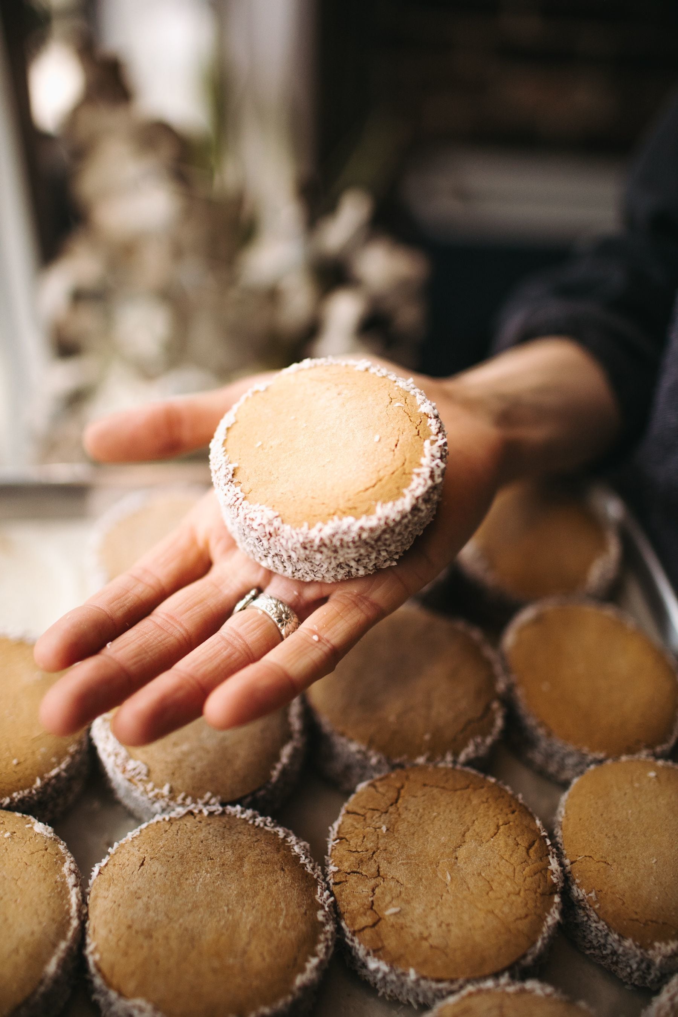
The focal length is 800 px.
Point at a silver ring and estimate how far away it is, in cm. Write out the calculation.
Location: (271, 610)
Edge pixels: (244, 596), (298, 626)
Apparent span = √((298 − 244)² + (626 − 596)²) = 62 px
Physical span ≈ 1.8 cm
Depth = focal length × physical span ÷ apparent span = 800 × 1.8 ÷ 62 = 23.2 cm
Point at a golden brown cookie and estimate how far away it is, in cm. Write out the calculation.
Location: (440, 882)
Edge pixels: (361, 786), (515, 971)
Apparent span = √((515 − 361)² + (971 − 786)²) = 241 px
Physical span ≈ 6.8 cm
Depth = focal length × physical span ÷ apparent span = 800 × 6.8 ÷ 241 = 22.6 cm
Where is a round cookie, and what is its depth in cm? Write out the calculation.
Location: (329, 468)
Edge pixels: (223, 509), (442, 427)
Apparent span = √((442 − 223)² + (509 − 427)²) = 234 px
Physical span ≈ 6.8 cm
Depth = focal length × physical span ÷ apparent span = 800 × 6.8 ÷ 234 = 23.2 cm
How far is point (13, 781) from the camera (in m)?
0.236
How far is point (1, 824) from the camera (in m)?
0.230
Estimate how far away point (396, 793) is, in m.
0.244
